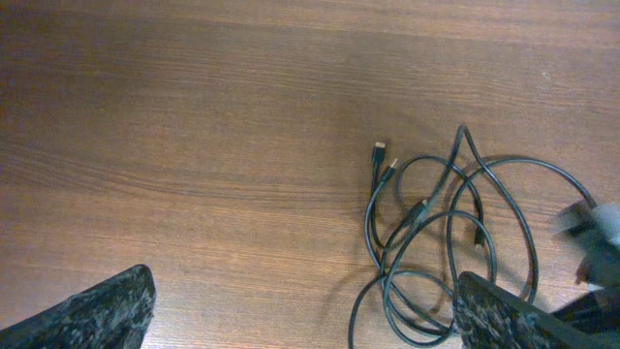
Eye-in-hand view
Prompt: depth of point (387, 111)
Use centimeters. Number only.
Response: 44.3

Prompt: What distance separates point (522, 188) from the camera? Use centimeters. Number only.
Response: 41.5

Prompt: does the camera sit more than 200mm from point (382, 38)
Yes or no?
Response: Yes

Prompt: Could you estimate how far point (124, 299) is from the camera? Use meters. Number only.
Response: 0.078

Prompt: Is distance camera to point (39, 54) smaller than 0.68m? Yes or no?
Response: Yes

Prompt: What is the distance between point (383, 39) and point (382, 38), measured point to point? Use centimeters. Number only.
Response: 0.2

